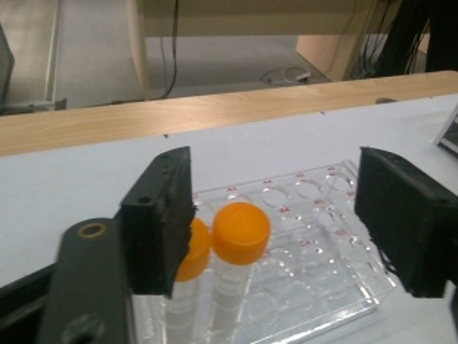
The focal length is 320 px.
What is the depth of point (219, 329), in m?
0.14
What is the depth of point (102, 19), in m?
2.42
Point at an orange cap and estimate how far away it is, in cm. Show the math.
Location: (241, 228)
Endpoints: (241, 203), (241, 265)
Size in the image = 265 - 203 = 62 px
Actual size ≈ 2.2 cm
Depth = focal length × actual size / size in the image = 320 × 2.2 / 62 = 11.4 cm
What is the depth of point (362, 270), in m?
0.17
